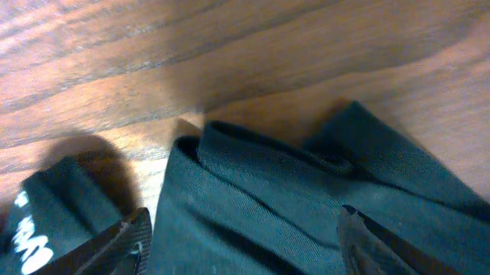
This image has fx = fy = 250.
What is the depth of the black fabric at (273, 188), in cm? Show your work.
Real size ≈ 15.2 cm
Edge pixels: (162, 188), (467, 188)
Size in pixels = 467 - 162 = 305 px
Depth = focal length · real size / size in pixels = 250 · 15.2 / 305 = 12.5 cm
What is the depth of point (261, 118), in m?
0.120
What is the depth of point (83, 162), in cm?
13.0
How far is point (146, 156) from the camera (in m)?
0.127
